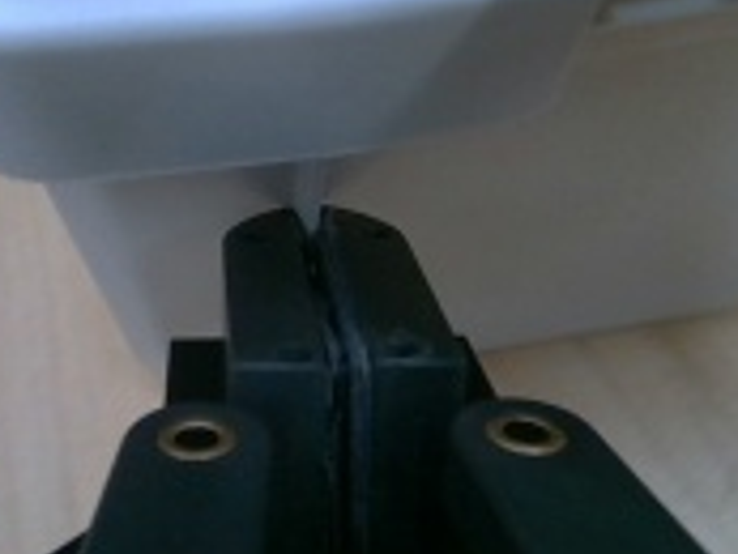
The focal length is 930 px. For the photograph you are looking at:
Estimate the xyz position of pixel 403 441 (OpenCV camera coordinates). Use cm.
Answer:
(0.2, 1.3, 7.9)

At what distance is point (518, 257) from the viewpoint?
0.15 metres

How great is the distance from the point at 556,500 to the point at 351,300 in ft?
0.09

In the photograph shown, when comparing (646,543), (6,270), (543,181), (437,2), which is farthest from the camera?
(6,270)

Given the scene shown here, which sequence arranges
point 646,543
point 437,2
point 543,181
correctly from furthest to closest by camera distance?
1. point 543,181
2. point 437,2
3. point 646,543

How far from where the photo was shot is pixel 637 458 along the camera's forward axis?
189 mm

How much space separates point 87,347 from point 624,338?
109 millimetres

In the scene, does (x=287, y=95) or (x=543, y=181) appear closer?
(x=287, y=95)

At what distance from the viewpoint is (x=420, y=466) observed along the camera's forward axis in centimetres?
7.9

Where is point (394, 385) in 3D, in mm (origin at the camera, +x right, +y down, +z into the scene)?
(2, 9, 78)

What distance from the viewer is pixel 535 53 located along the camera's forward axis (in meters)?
0.10

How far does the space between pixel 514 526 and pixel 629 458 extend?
5.19 inches

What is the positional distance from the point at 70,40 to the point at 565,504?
0.05m

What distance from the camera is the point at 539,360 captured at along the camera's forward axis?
194 millimetres

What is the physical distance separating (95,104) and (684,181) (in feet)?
0.29

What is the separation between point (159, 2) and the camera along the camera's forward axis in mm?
79

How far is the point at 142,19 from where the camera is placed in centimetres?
7.9

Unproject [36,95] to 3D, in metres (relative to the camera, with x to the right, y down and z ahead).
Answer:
(-0.025, -0.014, 0.067)

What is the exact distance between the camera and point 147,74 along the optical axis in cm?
8.3

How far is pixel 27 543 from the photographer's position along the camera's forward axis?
17.0 cm

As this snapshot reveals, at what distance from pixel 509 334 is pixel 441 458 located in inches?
4.30

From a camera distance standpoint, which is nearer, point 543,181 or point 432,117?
point 432,117

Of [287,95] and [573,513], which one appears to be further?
[287,95]
